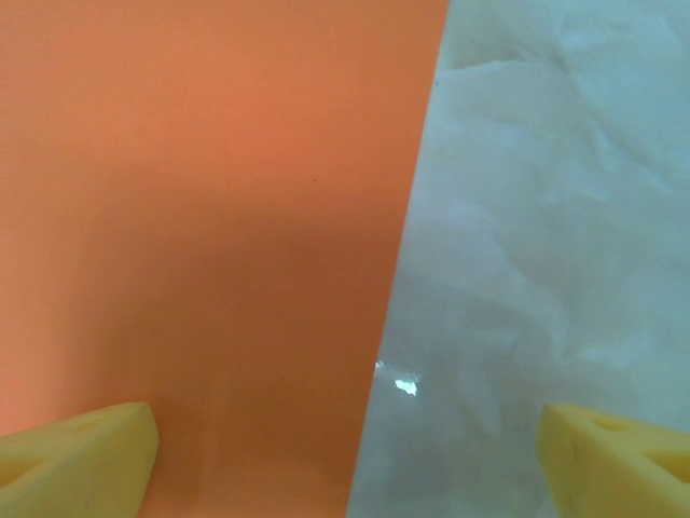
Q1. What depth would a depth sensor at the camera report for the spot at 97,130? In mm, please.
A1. 95

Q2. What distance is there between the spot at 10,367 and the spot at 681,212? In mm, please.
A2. 166

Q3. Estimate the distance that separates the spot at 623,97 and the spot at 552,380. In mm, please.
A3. 76

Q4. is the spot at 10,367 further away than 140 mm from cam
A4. no

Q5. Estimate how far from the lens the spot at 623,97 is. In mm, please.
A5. 111

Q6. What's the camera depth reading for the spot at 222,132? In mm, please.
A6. 98

